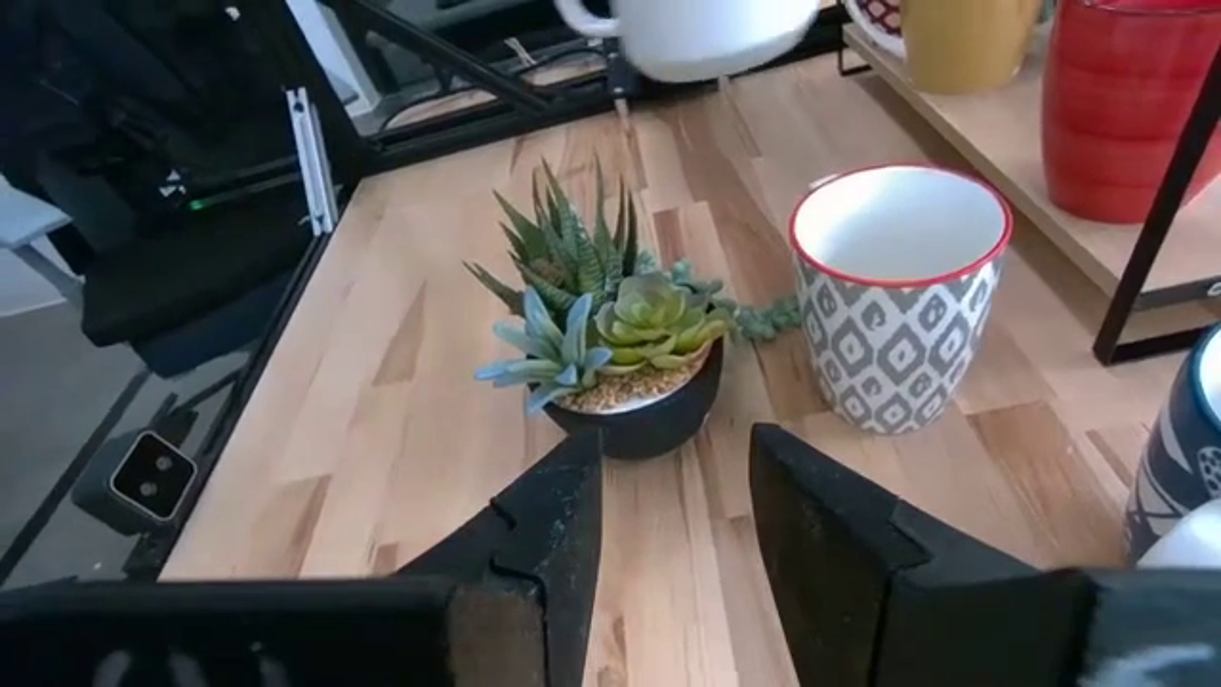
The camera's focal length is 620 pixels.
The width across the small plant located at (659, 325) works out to 6.2 centimeters.
